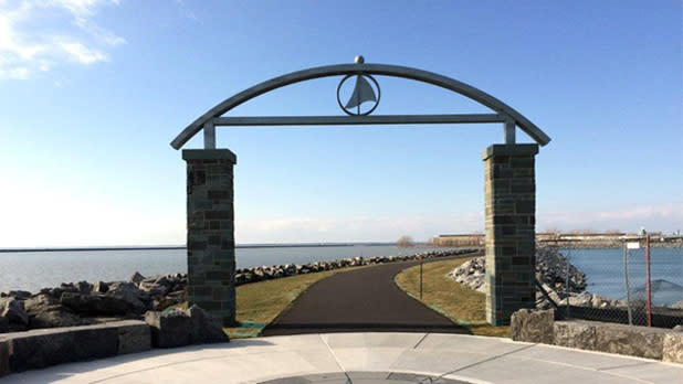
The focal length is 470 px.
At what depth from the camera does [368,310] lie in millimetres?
11914

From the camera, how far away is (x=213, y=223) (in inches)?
401

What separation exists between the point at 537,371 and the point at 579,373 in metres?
0.51

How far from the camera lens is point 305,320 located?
1060cm

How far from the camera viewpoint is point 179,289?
75.1ft

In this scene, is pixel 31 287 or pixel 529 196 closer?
pixel 529 196

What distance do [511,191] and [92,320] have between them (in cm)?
1144

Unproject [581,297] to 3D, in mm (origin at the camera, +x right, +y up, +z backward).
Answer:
(8165, -3585, -15945)

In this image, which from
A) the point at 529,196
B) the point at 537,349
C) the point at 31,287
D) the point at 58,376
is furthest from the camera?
the point at 31,287

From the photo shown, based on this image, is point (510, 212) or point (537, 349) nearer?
point (537, 349)

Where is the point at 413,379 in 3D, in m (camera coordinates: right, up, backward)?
(0.90, -2.34, -5.87)

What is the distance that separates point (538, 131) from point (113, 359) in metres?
9.23

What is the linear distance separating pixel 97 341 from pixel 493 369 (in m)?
5.78

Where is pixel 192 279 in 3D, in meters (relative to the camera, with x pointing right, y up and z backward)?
(-3.22, -1.91, -10.18)

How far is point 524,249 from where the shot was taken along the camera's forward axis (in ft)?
32.6

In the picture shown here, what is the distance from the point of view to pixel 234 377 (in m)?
6.05

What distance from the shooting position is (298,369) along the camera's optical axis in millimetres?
6457

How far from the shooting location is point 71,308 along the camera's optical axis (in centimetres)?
1347

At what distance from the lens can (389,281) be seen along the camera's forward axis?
20.2m

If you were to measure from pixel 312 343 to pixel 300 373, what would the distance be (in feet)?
6.02

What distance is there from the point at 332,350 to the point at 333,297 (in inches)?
287

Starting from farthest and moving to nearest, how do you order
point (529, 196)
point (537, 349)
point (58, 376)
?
1. point (529, 196)
2. point (537, 349)
3. point (58, 376)

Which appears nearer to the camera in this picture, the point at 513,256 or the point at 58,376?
the point at 58,376
